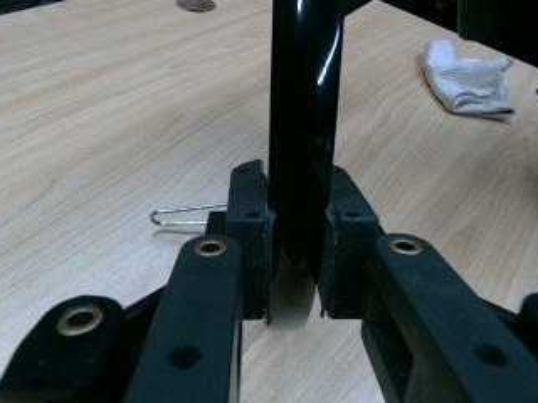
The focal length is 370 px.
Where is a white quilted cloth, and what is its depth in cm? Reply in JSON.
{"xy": [466, 83], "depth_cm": 36.8}
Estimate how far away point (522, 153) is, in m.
0.335
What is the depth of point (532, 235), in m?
0.270
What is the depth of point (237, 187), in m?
0.100
